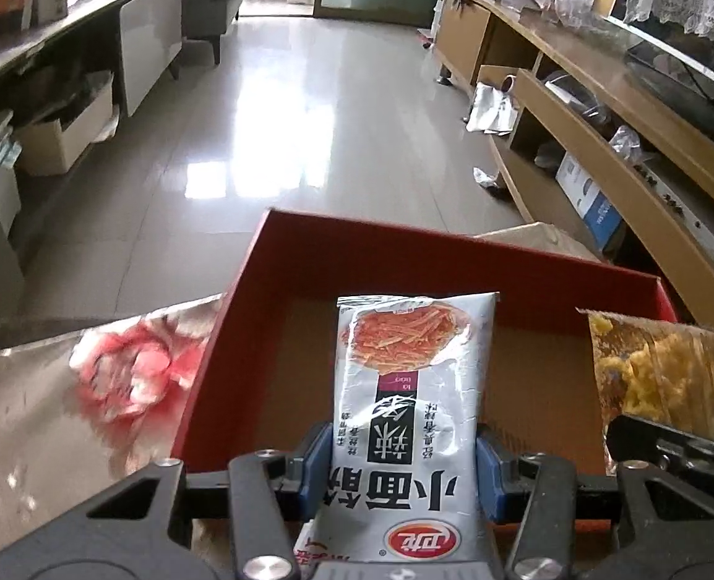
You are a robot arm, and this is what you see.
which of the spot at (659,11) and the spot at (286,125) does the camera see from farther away the spot at (286,125)
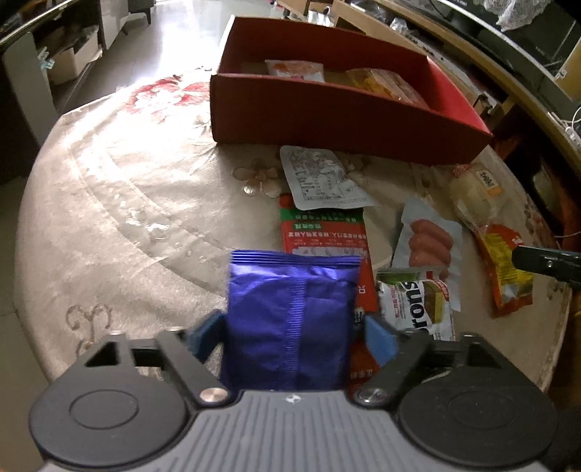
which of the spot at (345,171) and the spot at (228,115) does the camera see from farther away the spot at (345,171)
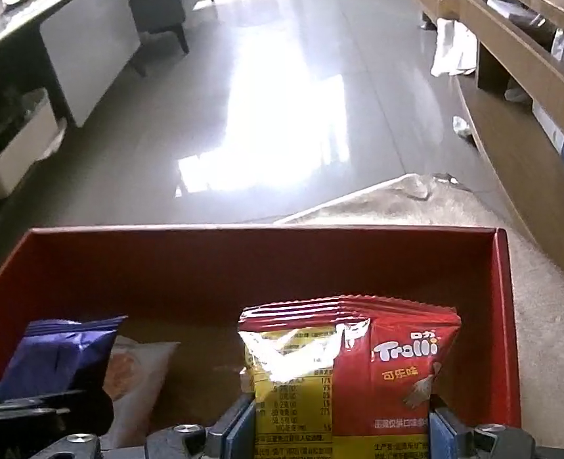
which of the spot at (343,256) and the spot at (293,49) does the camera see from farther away the spot at (293,49)
